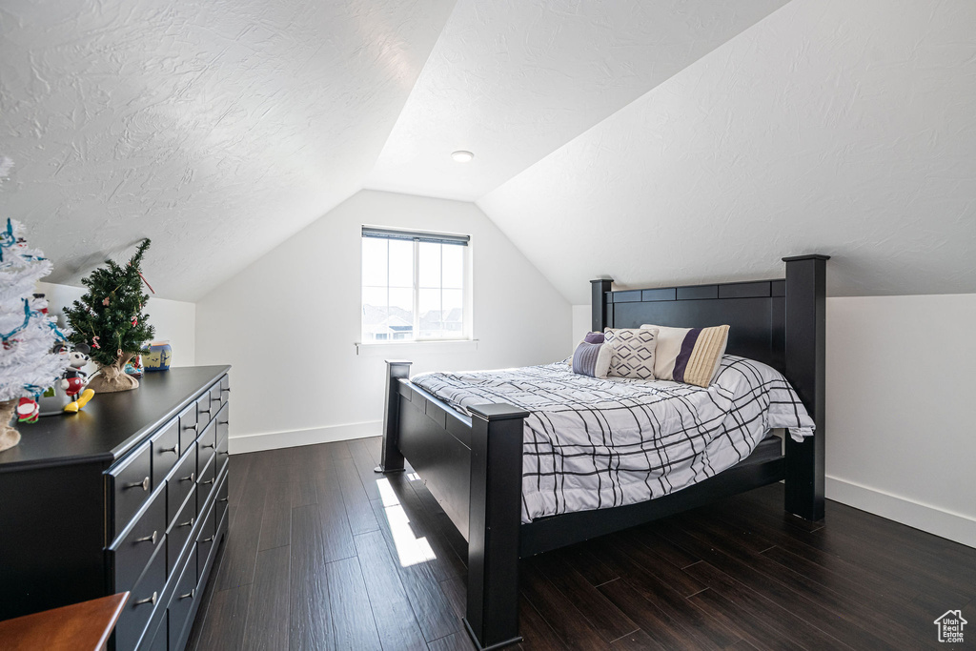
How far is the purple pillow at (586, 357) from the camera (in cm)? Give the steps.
Edges: (588, 342), (588, 376)
True span ≈ 25.1 cm
Apparent span = 376 - 342 = 34 px
Focal length ≈ 440 px
Depth = focal length · true span / apparent span = 440 · 25.1 / 34 = 324.8 cm
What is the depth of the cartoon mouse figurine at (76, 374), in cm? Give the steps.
Edges: (79, 345), (79, 410)
True span ≈ 18.8 cm
Apparent span = 410 - 345 = 65 px
Depth = focal length · true span / apparent span = 440 · 18.8 / 65 = 127.3 cm
